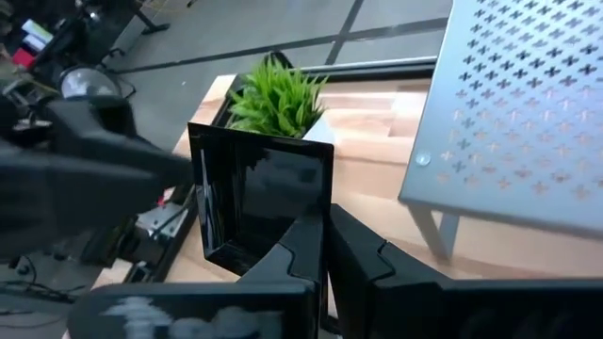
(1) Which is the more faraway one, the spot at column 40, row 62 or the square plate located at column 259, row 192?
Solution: The spot at column 40, row 62 is farther.
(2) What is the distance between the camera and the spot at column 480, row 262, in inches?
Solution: The spot at column 480, row 262 sits about 11.4 in away.
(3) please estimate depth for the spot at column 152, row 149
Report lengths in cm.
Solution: 14.4 cm.
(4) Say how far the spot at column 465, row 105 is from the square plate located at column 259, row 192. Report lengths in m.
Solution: Close to 0.158 m.
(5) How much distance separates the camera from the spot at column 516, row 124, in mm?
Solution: The camera is 182 mm from the spot at column 516, row 124.
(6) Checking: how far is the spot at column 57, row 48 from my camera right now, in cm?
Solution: The camera is 331.2 cm from the spot at column 57, row 48.
